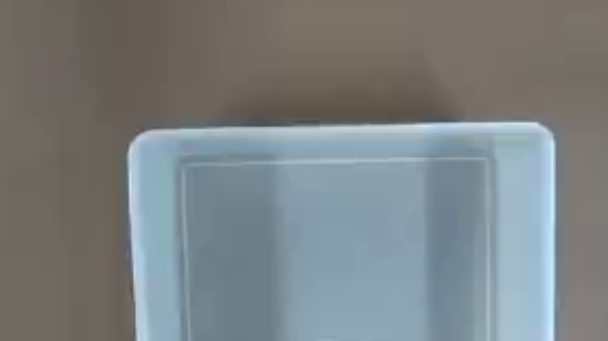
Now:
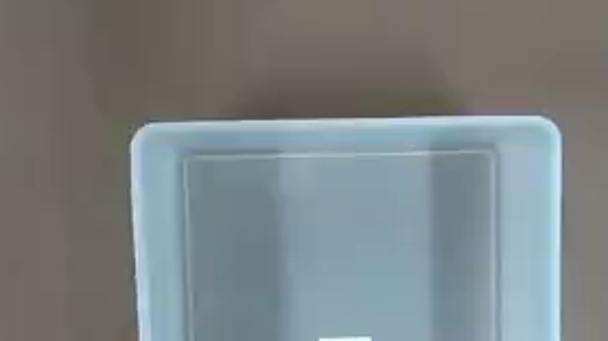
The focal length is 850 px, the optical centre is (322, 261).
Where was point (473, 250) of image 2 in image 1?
[469, 254]
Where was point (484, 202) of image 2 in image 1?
[479, 206]
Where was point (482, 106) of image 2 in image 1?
[477, 111]
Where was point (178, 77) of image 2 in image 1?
[175, 84]
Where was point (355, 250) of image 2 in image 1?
[351, 254]
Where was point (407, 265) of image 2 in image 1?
[404, 270]
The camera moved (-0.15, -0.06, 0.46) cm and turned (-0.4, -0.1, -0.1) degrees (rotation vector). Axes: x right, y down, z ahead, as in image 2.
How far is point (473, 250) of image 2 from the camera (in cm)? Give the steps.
Same point in image 1: (469, 254)
Lens distortion: small
Without the rotation = (469, 254) rotated by (0.4, 0.1, 0.1) degrees = (471, 248)
Shift in x = 471 − 473 = -2 px, too small to triangulate
Depth ≈ 57.7 cm
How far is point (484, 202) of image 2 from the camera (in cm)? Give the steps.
Same point in image 1: (479, 206)
Lens distortion: small
Without the rotation = (479, 206) rotated by (0.4, 0.1, 0.1) degrees = (481, 200)
Shift in x = 481 − 484 = -3 px, too small to triangulate
Depth ≈ 57.3 cm
